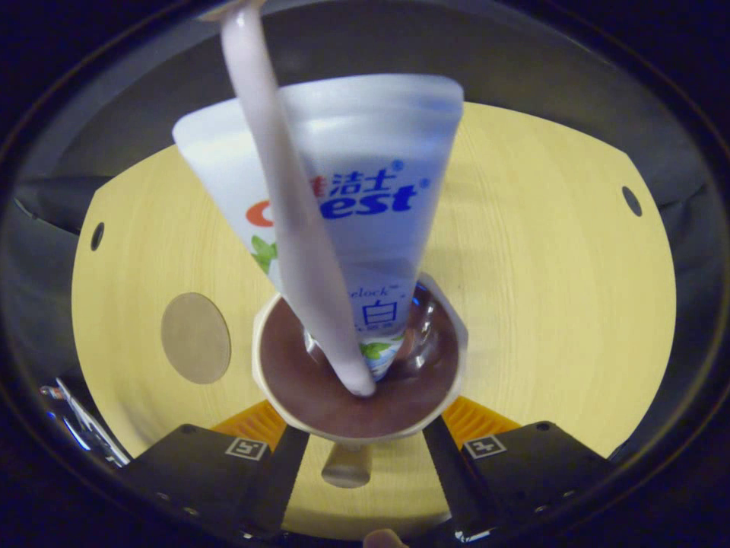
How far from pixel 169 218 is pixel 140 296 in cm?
10.9

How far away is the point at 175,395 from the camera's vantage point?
166mm

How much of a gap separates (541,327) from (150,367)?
1.229 feet

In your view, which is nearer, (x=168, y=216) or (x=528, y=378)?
(x=528, y=378)

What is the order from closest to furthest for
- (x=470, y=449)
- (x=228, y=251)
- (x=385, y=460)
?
(x=470, y=449), (x=385, y=460), (x=228, y=251)

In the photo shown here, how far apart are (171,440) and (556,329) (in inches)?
9.61

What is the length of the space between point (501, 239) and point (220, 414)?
28.3 cm

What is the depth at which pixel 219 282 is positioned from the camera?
0.19m

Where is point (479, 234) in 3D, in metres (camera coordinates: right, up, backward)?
(0.084, 0.034, -0.169)

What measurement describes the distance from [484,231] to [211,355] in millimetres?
244

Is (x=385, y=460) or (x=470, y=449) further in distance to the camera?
(x=385, y=460)

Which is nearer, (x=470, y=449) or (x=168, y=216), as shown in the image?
(x=470, y=449)

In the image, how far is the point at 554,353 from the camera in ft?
0.48

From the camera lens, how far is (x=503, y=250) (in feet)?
0.54

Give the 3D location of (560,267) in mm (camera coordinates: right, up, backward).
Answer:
(158, 11, -158)

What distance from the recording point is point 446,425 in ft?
0.28

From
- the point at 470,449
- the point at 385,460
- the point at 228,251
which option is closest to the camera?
the point at 470,449

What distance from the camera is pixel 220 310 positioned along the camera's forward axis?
0.589 feet

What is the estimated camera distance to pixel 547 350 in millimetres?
147

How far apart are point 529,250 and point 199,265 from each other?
279 millimetres

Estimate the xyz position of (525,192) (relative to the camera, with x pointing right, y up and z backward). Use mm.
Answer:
(136, 83, -172)

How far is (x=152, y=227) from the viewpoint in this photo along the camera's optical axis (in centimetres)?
22.6

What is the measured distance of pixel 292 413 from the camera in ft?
0.25
